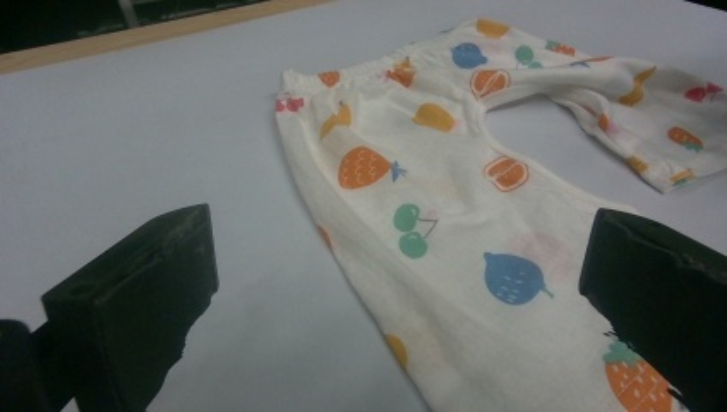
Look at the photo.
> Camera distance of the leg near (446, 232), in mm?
190 mm
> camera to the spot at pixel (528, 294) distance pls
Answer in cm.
16.7 cm
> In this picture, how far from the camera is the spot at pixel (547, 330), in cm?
15.6 cm
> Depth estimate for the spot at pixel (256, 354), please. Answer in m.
0.145 m
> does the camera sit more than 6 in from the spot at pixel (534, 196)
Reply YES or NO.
YES
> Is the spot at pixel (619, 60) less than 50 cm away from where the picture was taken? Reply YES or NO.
YES
